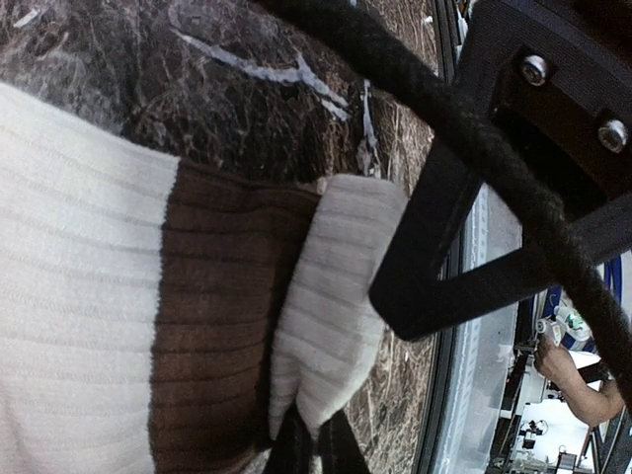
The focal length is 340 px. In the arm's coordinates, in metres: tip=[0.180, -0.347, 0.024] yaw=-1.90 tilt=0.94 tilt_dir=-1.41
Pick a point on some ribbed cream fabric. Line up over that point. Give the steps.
Ribbed cream fabric: at (330, 330)
Spot straight below the gripper: (292, 408)
Offset right in the picture ≈ -0.004 m
Offset up in the picture ≈ 0.031 m
Picture right, in the arm's axes = (cos(yaw), sin(yaw)) = (cos(-1.90), sin(-1.90)) = (-0.323, -0.946)
Picture up, in the arm's axes = (-sin(yaw), cos(yaw)) = (0.946, -0.323)
Move = offset right × picture right + offset up × picture up = -0.004 × (-0.323, -0.946) + 0.031 × (0.946, -0.323) = (0.031, -0.006) m
Target = tip + move = (0.180, -0.347) + (0.031, -0.006) = (0.211, -0.353) m
Length of the move = √(0.031² + (-0.006)²) = 0.032 m
Lined up before the move (within 0.02 m)? 0.032 ≥ 0.02, so no
